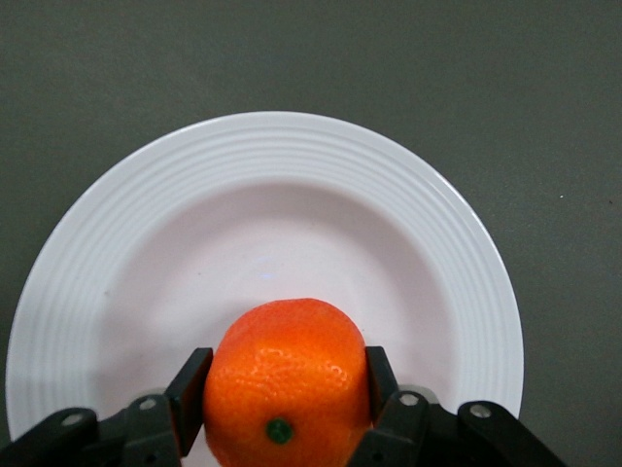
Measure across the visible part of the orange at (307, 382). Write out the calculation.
Physical size ~ 5.7 cm
Edges: (205, 382), (367, 382)
Size in the image = 367 - 205 = 162 px
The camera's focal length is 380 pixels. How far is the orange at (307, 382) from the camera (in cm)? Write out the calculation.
Distance from the camera = focal length * physical size / size in the image = 380 * 5.7 / 162 = 13.4 cm
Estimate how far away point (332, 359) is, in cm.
12.9
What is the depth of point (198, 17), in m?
0.202
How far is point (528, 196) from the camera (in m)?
0.213
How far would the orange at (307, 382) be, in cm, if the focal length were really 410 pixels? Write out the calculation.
Distance from the camera = focal length * physical size / size in the image = 410 * 5.7 / 162 = 14.4 cm
